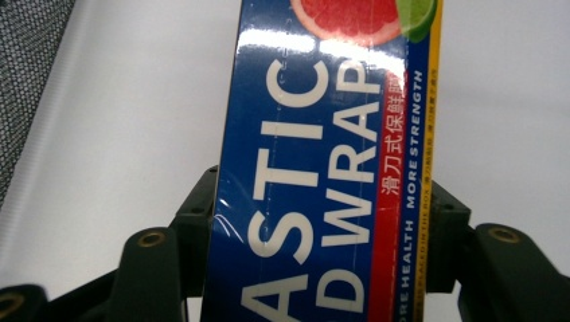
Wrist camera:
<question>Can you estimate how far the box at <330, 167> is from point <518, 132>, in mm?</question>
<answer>approximately 211 millimetres</answer>
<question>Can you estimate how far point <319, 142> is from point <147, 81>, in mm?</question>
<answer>approximately 200 millimetres</answer>
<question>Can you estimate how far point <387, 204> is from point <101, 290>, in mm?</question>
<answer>approximately 66 millimetres</answer>
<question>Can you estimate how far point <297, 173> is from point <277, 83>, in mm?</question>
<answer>approximately 22 millimetres</answer>
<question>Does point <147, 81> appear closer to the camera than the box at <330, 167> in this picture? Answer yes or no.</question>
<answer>no</answer>
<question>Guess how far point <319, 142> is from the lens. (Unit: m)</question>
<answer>approximately 0.07 metres</answer>
